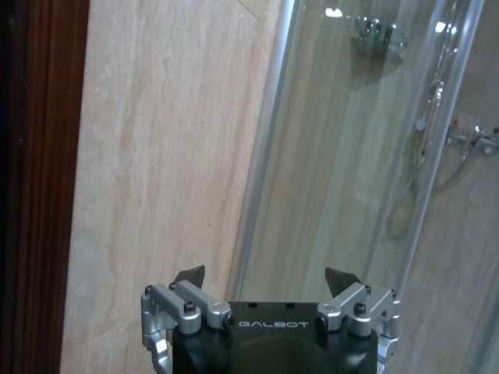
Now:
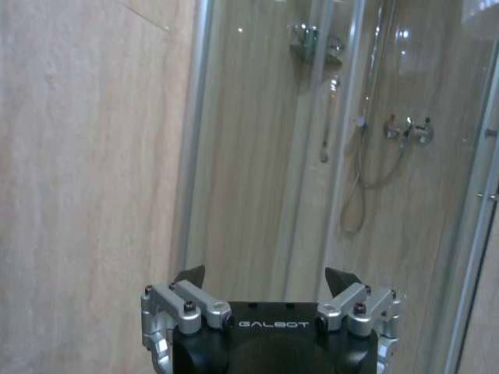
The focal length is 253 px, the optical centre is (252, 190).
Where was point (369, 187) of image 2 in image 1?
[422, 192]
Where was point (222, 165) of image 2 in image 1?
[298, 159]
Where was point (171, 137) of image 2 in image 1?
[250, 125]
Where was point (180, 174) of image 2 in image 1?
[253, 162]
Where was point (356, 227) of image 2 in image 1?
[404, 231]
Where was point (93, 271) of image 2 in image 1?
[179, 250]
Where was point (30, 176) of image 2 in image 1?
[143, 156]
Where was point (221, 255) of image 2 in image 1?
[290, 248]
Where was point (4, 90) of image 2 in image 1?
[133, 73]
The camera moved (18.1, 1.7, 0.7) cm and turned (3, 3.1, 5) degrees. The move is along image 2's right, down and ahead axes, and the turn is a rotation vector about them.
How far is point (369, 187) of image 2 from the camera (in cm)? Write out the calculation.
In image 1: (422, 192)
Lens distortion: small
With the camera's turn undone = (422, 192) rotated by (-3, -3.1, -5) degrees = (403, 191)
Shift in x = 403 - 369 = 34 px
Pixels from centre = 403 - 252 = 151 px
Depth = (focal length * move right - pixels from centre * move ahead) / shift = (253 * 18.1 - 151 * 0.7) / 34 = (4579.3 - 105.7) / 34 = 4473.6 / 34 = 131.6 cm
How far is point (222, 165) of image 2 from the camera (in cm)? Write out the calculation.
In image 1: (298, 159)
Lens distortion: small, but non-square pixels can throw off triangulation
Depth by eye ~ 75.5 cm
